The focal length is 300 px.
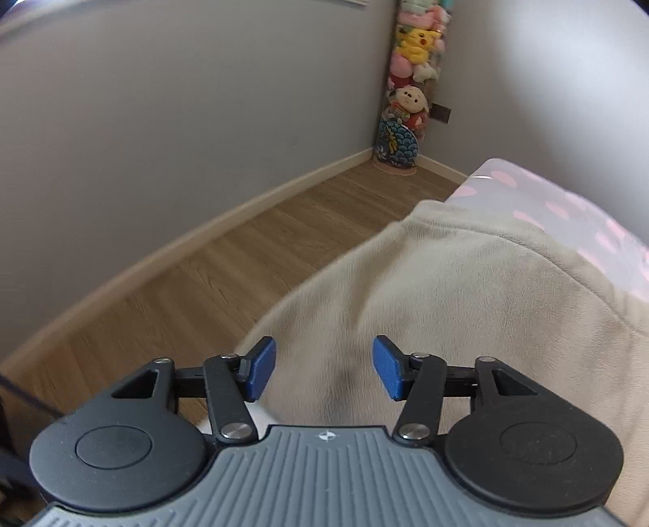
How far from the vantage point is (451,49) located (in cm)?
116.0

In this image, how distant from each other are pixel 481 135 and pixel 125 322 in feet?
5.829

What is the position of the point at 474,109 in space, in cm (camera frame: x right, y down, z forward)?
(78.2, -83.9, 129.0)

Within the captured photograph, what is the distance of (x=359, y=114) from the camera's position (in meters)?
1.353

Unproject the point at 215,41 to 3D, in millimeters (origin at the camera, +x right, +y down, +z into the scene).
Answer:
(-316, -650, 639)

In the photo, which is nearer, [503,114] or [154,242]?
[154,242]

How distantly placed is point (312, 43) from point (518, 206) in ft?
3.035

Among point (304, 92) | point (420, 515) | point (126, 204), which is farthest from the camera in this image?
point (304, 92)

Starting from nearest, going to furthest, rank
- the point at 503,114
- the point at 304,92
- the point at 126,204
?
the point at 126,204 → the point at 304,92 → the point at 503,114

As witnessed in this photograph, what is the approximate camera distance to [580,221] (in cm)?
51.7

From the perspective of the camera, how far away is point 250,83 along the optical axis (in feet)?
2.706

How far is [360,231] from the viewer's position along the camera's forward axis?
3.784 ft

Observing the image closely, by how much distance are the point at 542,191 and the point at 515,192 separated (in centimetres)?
13.1

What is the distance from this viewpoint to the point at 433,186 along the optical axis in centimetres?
150.4

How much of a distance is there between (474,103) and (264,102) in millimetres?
1092

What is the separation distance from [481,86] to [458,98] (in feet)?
0.508

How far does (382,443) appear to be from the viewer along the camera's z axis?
0.188 feet

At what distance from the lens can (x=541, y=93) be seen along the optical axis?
998 millimetres

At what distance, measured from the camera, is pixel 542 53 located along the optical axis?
34.21 inches

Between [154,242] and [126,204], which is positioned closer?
[126,204]

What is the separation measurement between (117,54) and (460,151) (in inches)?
64.05

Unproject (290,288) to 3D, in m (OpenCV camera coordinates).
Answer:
(-0.108, 0.060, 0.918)

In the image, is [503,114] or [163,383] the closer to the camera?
[163,383]
